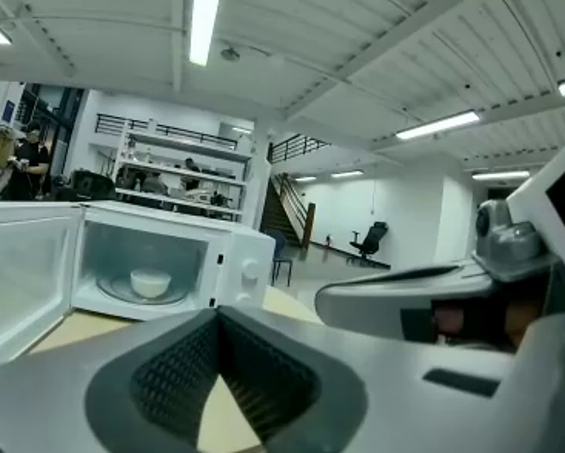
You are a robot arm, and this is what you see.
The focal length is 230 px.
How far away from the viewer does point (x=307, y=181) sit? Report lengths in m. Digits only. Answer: 5.80
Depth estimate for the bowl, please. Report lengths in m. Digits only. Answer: 0.49
